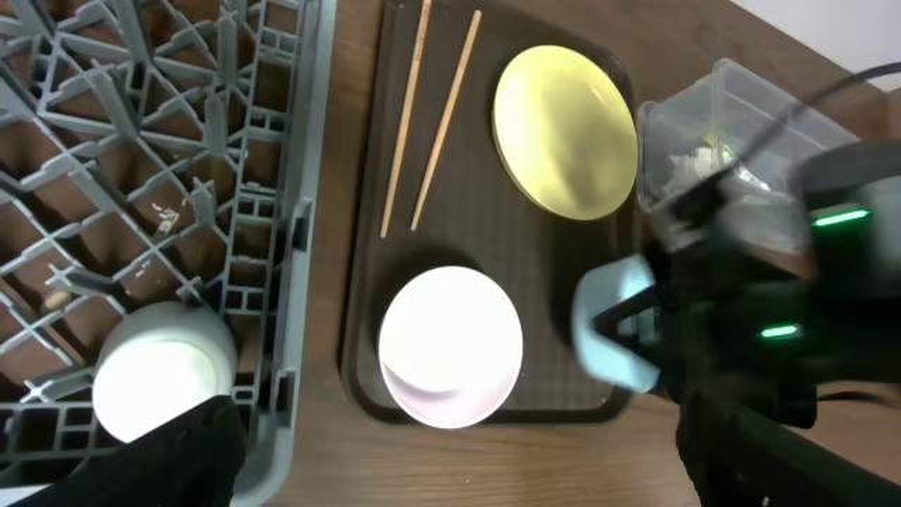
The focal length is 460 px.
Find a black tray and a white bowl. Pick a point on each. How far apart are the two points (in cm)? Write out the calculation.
Black tray: at (486, 231), depth ≈ 42.6 cm
White bowl: at (452, 331), depth ≈ 38.8 cm
Offset in the image plane ≈ 9.2 cm
Depth offset = 42.6 - 38.8 = 3.8 cm
Distance = sqrt(offset in the image plane^2 + depth offset^2) = sqrt(9.2^2 + 3.8^2) = 10.0 cm
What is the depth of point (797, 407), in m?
0.555
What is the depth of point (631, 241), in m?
0.506
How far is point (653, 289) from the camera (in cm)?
31.6
